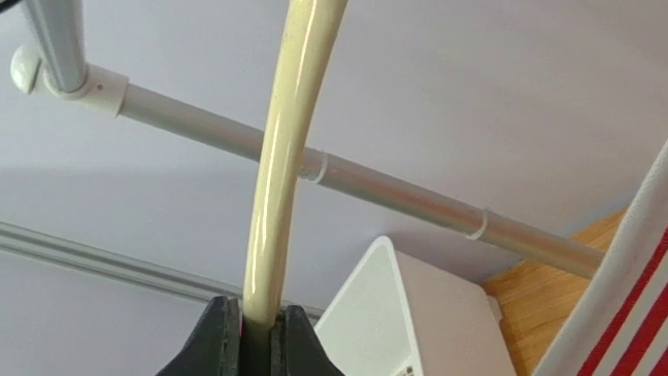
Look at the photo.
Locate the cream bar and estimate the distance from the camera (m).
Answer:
290,145, 0.114 m
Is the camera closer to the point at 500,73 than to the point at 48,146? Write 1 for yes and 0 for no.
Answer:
1
